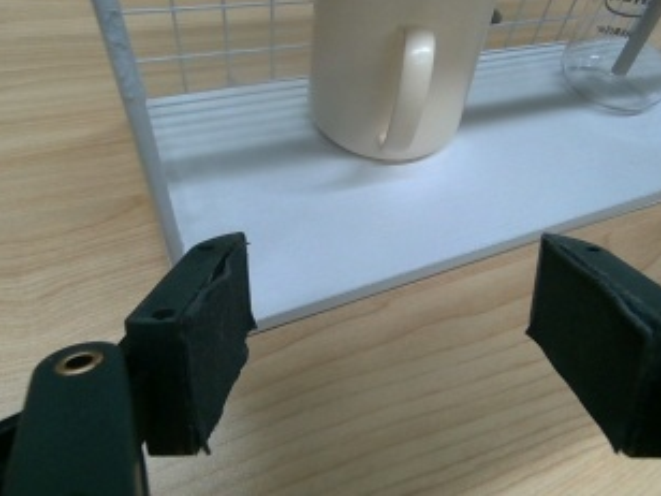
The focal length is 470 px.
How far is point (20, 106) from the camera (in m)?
0.261
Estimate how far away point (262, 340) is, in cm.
19.0
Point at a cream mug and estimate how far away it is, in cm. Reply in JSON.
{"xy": [400, 28], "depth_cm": 18.4}
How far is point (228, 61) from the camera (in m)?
0.309
